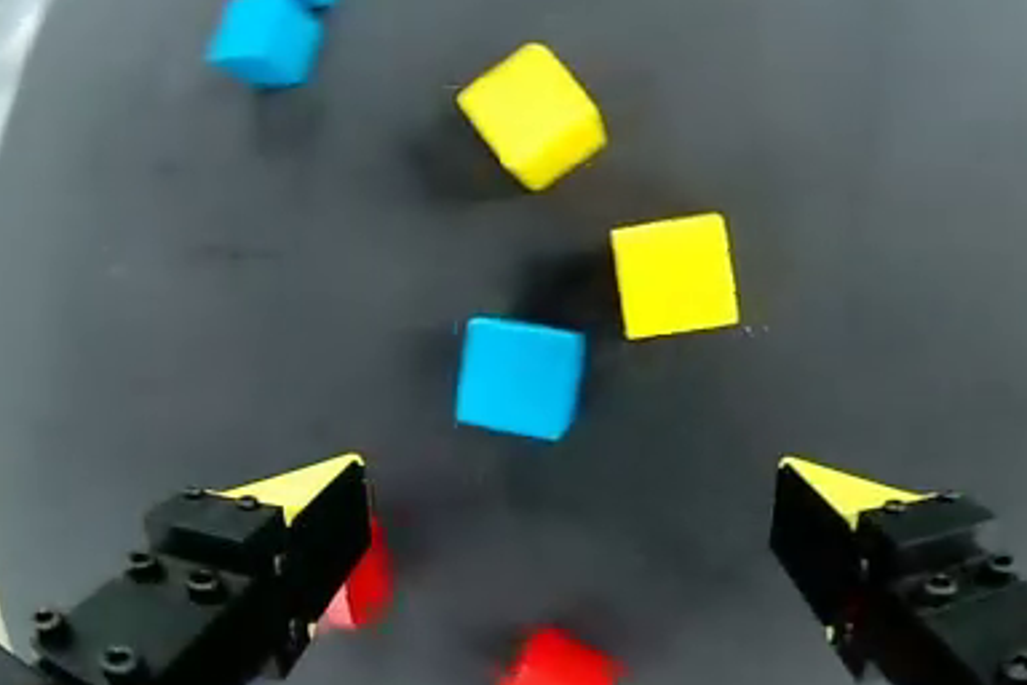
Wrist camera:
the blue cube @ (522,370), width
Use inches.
1.3
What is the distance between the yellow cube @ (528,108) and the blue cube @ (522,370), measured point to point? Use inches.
2.9
